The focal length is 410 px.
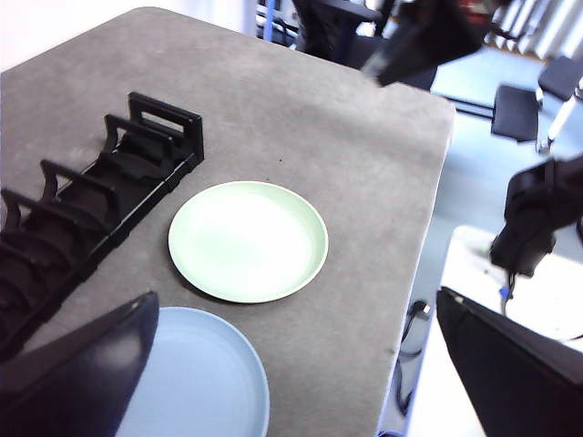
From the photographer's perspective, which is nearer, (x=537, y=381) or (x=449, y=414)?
(x=537, y=381)

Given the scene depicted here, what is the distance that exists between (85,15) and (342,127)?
1.943 feet

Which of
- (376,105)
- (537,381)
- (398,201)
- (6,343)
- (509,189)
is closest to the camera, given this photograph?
(537,381)

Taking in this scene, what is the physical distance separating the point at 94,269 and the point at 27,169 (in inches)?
8.50

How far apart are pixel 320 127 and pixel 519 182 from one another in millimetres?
352

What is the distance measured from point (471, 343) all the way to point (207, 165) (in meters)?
0.573

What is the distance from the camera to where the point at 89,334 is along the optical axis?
0.326 feet

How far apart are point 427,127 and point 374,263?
0.361 meters

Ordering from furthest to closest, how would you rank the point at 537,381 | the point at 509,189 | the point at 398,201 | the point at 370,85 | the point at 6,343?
the point at 370,85
the point at 398,201
the point at 509,189
the point at 6,343
the point at 537,381

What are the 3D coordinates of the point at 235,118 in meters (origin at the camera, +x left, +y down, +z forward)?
(0.111, -0.177, 0.730)

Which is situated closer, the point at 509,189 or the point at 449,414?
the point at 449,414

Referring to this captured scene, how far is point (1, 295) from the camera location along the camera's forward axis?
0.428 metres

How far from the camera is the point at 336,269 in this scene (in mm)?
532

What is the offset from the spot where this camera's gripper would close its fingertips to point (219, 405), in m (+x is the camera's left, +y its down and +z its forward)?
(0.076, 0.153, 0.267)

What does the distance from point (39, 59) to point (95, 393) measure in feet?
2.880

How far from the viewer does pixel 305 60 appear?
910 mm

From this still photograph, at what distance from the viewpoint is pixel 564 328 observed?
0.515 metres

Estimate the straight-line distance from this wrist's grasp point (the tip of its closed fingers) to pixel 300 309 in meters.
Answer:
0.363

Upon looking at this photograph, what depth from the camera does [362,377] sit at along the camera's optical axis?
1.444 ft

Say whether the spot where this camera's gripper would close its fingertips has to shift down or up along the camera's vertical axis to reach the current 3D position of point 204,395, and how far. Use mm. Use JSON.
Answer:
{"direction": "down", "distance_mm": 145}

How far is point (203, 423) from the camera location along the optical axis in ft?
1.272

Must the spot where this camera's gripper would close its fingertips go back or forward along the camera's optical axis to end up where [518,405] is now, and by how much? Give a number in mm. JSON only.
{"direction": "back", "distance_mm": 39}

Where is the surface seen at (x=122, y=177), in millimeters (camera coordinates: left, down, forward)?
(249, -58, 587)

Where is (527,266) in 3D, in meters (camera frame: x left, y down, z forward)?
(-0.300, 0.062, 0.545)

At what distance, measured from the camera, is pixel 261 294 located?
49.3 centimetres

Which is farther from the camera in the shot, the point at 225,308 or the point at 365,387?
the point at 225,308

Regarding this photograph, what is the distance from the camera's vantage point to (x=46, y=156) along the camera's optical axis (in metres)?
0.611
